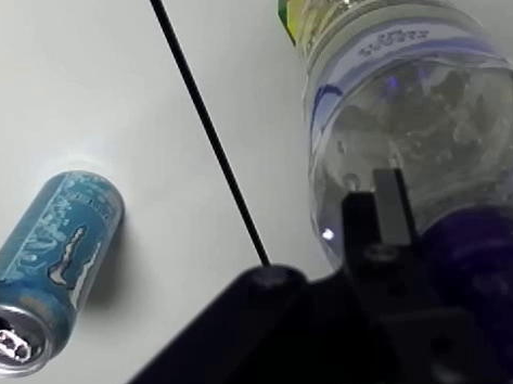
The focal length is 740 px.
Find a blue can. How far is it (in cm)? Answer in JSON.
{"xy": [50, 265], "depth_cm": 46.7}
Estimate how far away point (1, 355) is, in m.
0.448
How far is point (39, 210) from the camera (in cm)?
52.0
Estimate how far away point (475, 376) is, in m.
0.090
